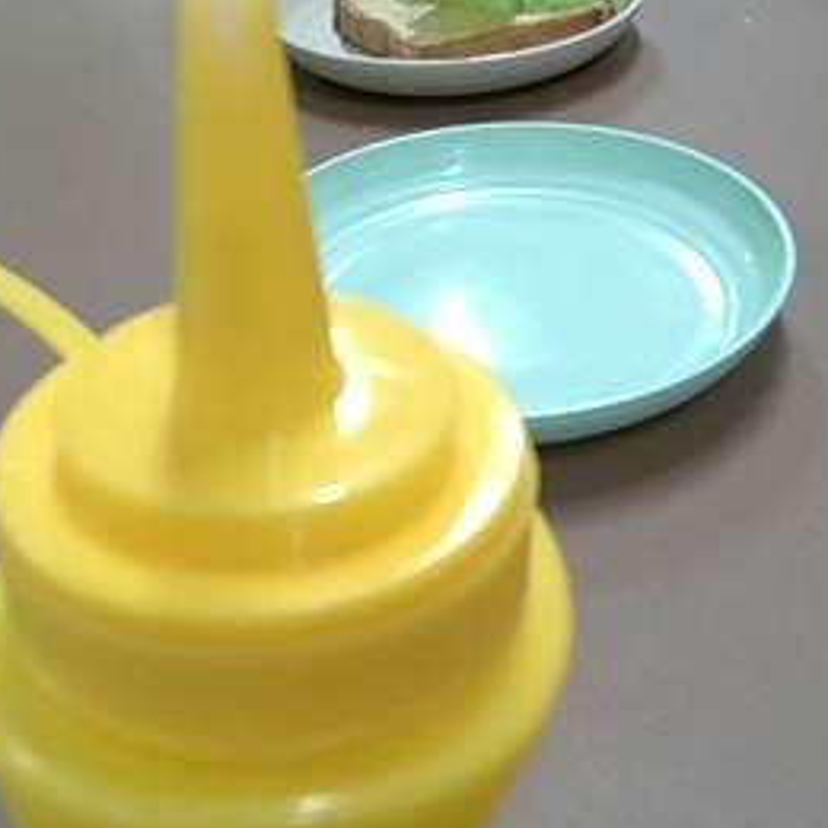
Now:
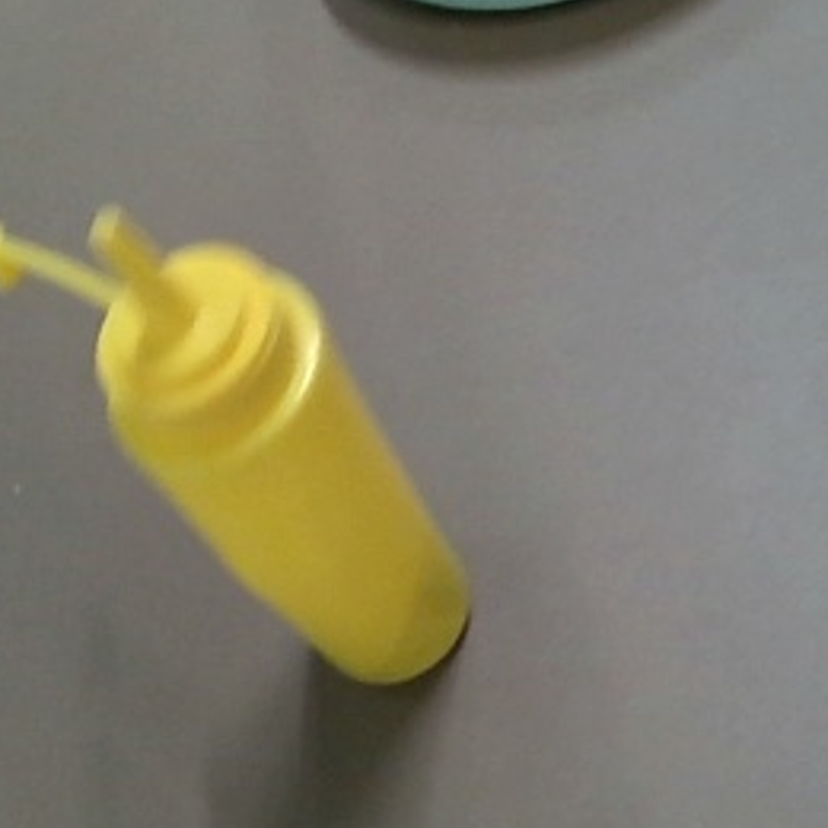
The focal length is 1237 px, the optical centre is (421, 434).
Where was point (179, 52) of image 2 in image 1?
hidden
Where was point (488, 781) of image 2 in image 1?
out of view
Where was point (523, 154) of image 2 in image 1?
hidden
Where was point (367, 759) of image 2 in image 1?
out of view
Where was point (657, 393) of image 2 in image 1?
out of view
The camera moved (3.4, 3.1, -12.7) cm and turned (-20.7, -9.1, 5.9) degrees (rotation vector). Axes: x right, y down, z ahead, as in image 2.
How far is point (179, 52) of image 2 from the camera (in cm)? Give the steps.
In image 1: hidden, so can't triangulate
Depth ≈ 52.1 cm
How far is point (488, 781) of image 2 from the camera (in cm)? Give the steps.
In image 1: out of view, so can't triangulate
Depth ≈ 33.2 cm
